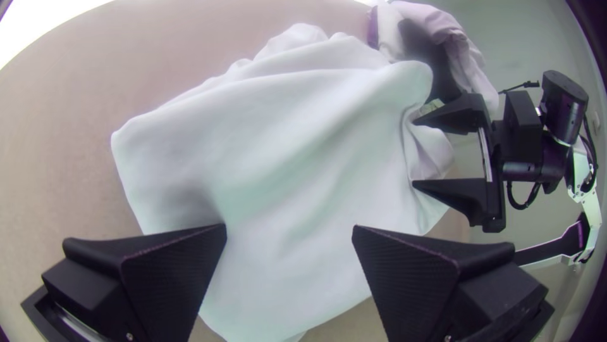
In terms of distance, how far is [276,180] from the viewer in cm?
12.2

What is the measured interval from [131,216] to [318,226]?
0.124m

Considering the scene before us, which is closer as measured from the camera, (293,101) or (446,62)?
(293,101)

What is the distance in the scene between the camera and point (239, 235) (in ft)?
0.401

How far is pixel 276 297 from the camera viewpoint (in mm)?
126

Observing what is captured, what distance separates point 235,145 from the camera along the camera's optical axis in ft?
0.373

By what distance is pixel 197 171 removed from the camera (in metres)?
0.108

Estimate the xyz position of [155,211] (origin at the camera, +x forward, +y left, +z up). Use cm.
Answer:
(10.2, 7.3, -2.0)

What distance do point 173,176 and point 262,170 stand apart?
4.8cm

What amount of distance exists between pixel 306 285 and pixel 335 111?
0.114 m

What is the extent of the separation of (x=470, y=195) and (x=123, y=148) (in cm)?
26.3

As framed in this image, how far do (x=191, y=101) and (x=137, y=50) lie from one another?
98 mm

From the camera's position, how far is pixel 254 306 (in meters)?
0.121

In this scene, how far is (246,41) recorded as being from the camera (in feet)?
0.604

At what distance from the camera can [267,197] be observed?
0.124m

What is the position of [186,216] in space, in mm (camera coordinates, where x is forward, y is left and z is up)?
(109, 56, -23)

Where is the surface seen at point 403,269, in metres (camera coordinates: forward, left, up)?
(0.064, -0.041, -0.033)

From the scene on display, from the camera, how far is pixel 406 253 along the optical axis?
0.063 m

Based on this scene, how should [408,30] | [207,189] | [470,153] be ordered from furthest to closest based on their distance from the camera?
[470,153]
[408,30]
[207,189]

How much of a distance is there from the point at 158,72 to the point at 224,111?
3.36 inches

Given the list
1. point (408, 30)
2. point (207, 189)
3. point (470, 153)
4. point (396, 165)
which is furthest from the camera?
point (470, 153)

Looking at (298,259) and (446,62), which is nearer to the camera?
(298,259)

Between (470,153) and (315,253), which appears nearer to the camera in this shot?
(315,253)
